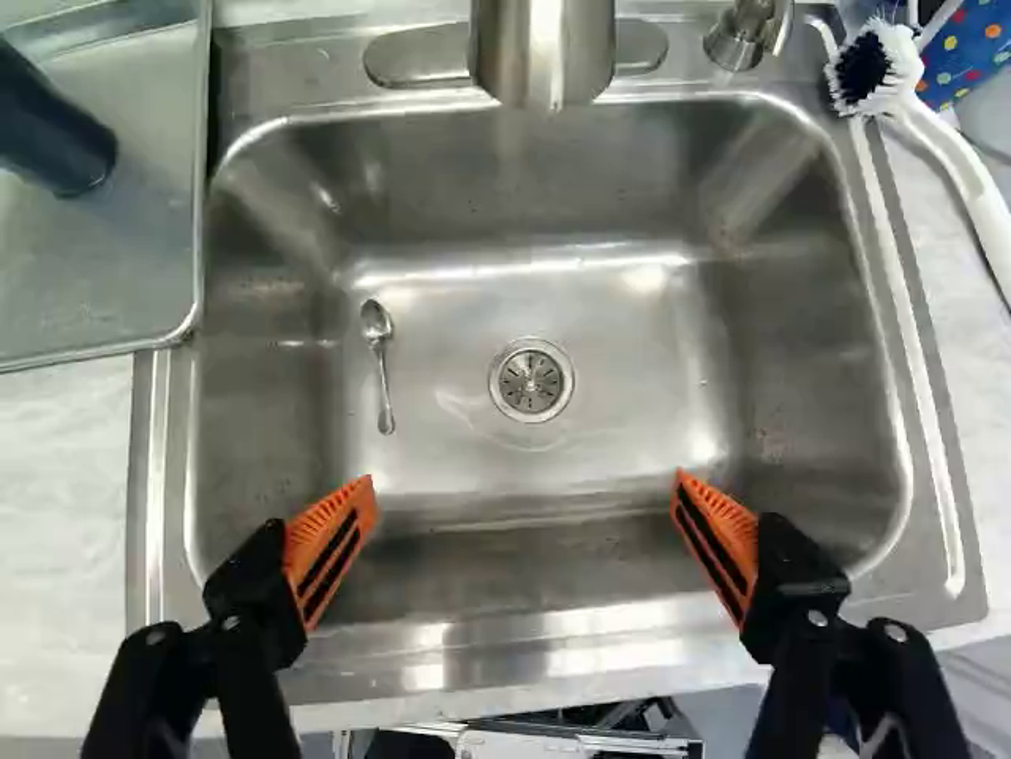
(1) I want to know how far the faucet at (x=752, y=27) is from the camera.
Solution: The faucet at (x=752, y=27) appears at a camera distance of 12.0 inches.
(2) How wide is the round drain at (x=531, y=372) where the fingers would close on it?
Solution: Edge to edge, the round drain at (x=531, y=372) spans 4.4 inches.
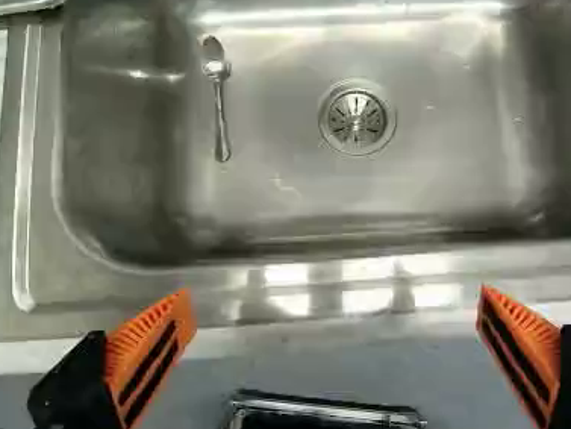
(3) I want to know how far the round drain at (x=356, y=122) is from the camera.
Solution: The round drain at (x=356, y=122) appears at a camera distance of 20.6 inches.
